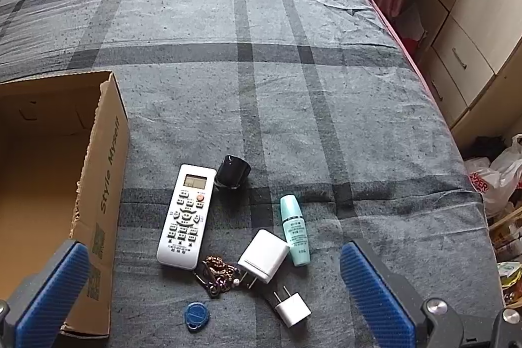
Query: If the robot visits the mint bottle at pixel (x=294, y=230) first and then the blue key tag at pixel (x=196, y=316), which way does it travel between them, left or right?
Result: Left.
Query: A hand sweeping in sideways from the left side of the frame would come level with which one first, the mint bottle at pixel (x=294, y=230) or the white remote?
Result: The white remote.
